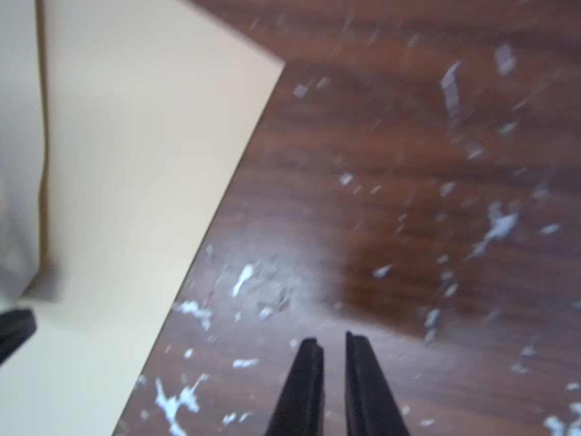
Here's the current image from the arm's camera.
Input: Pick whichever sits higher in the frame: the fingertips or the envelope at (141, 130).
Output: The envelope at (141, 130)
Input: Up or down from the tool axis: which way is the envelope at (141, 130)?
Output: Up
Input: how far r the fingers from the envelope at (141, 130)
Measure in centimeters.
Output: Roughly 10.3 centimeters
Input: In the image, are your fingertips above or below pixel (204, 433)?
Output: Above
